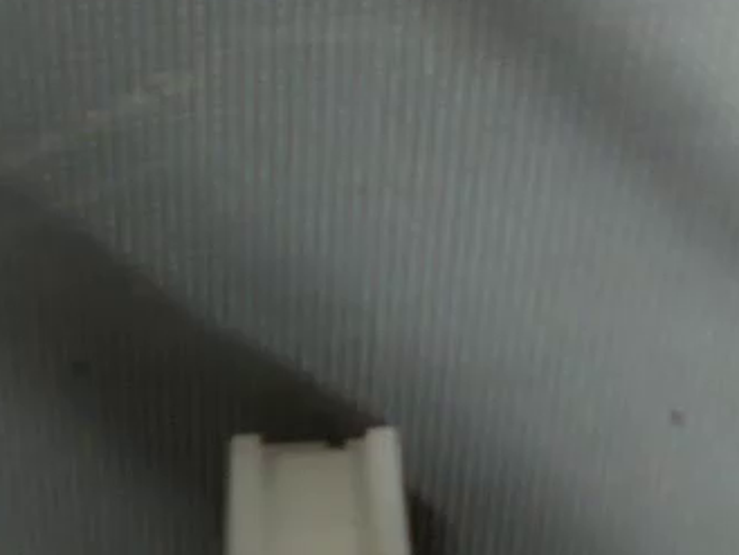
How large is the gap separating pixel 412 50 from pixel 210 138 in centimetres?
1.5

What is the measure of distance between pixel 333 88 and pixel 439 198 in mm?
11

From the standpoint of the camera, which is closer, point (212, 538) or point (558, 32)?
point (558, 32)

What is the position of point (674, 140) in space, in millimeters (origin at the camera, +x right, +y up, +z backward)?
(20, 9, -92)

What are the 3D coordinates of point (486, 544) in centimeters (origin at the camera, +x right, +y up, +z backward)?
(0.9, -2.1, -10.9)

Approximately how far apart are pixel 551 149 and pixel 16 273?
0.038 m

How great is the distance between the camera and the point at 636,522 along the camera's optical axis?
0.356 feet

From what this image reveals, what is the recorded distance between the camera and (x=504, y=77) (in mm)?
89

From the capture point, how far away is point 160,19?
8.6 centimetres

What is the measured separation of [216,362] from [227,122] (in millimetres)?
19

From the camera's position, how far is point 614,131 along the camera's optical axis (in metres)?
0.091

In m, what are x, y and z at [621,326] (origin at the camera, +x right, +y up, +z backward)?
(0.018, -0.003, -0.099)

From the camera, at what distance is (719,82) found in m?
0.090

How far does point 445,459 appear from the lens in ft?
0.344

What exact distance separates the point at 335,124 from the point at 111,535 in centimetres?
3.9

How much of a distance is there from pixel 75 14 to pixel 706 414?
54mm

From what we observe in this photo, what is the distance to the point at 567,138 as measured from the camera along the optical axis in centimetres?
9.1

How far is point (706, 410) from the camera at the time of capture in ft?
0.339

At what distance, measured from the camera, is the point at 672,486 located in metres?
0.107
